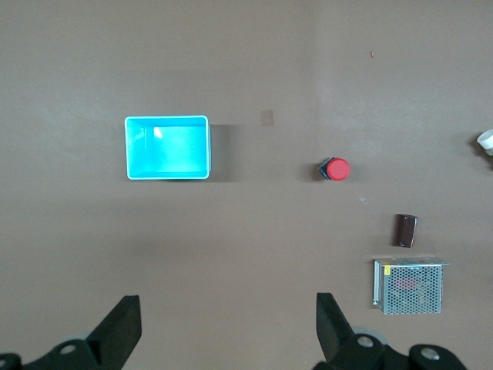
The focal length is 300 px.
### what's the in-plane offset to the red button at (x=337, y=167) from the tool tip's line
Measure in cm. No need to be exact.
16 cm to the right / 7 cm up

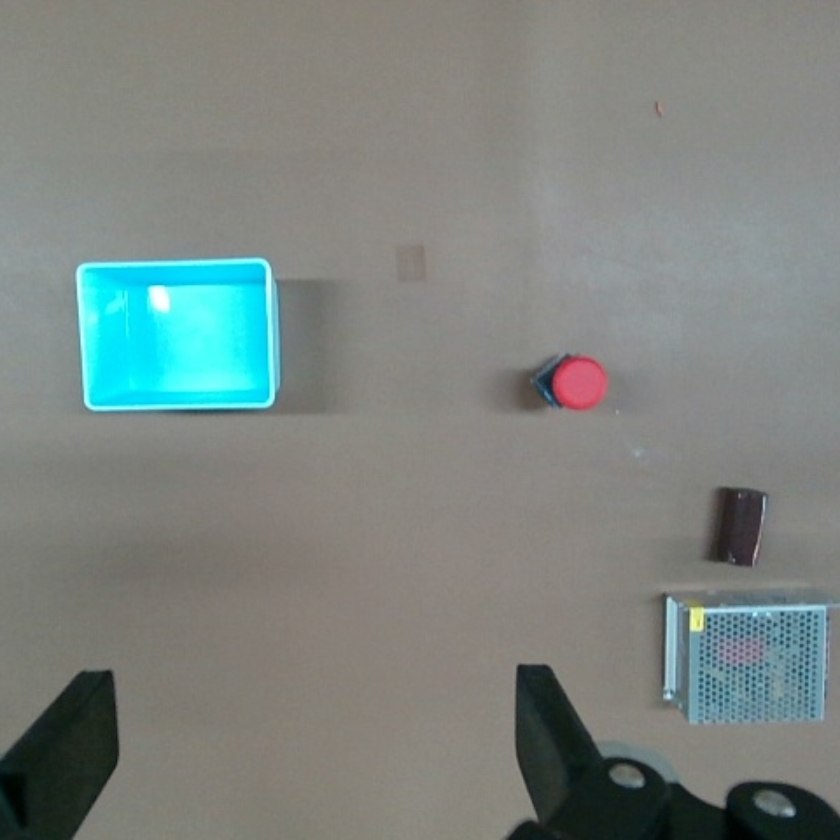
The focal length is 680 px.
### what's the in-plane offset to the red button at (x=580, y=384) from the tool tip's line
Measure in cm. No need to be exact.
17 cm to the right / 6 cm up

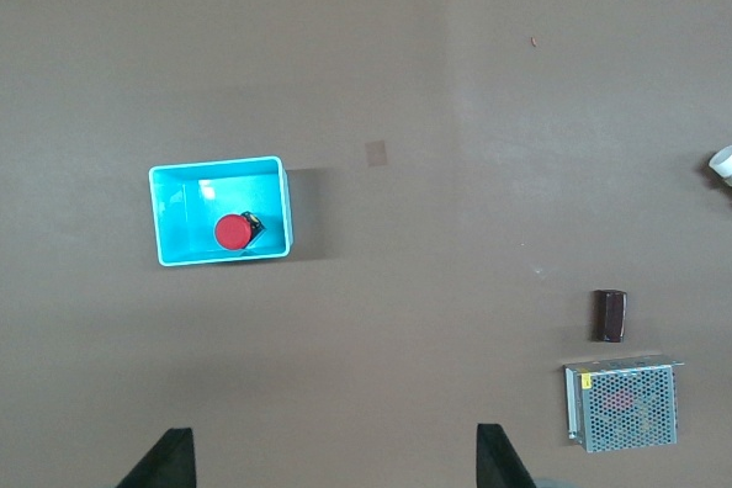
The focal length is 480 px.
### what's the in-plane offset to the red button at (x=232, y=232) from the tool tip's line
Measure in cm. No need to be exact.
14 cm to the left / 6 cm up

